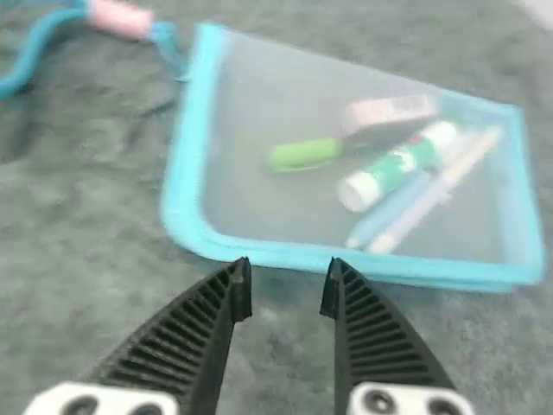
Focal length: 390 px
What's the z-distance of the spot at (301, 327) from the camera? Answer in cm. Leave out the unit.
18.5

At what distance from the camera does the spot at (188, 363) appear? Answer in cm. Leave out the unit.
8.4

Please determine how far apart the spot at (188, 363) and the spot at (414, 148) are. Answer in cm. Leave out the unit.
20.6

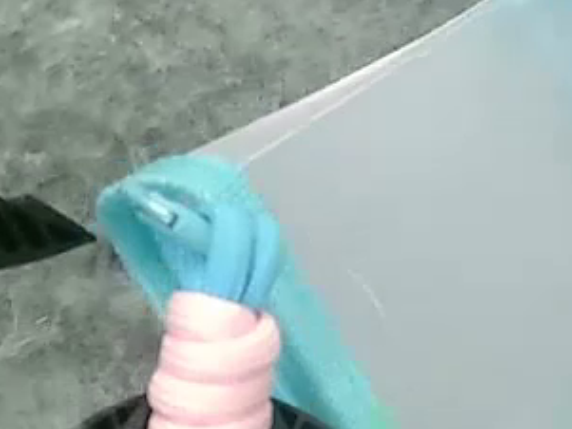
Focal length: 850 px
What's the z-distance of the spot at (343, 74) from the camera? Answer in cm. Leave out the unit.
29.6

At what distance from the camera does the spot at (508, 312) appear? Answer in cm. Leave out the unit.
27.3

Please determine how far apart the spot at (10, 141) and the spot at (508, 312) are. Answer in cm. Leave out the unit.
16.4

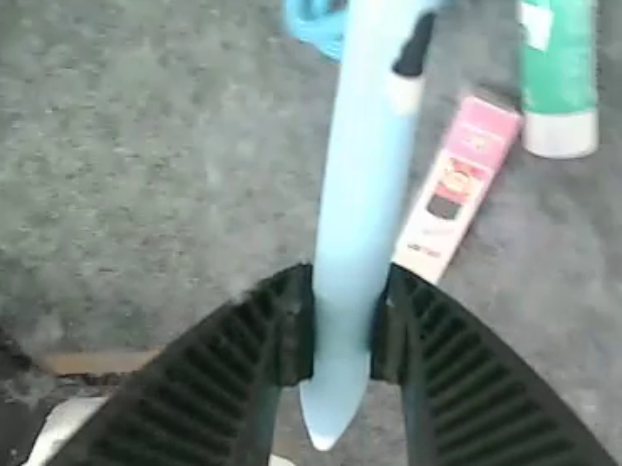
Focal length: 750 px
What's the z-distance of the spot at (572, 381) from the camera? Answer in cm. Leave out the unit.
25.5

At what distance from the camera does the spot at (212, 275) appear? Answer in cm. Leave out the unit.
24.9

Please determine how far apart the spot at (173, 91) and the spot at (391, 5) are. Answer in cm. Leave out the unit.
13.4

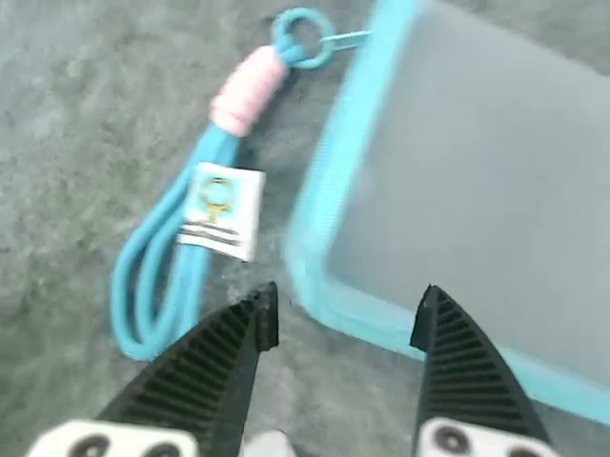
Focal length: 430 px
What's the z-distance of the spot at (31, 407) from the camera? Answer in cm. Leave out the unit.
16.8

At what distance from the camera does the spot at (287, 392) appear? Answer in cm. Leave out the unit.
17.8

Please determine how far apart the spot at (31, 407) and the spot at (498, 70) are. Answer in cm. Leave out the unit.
23.6

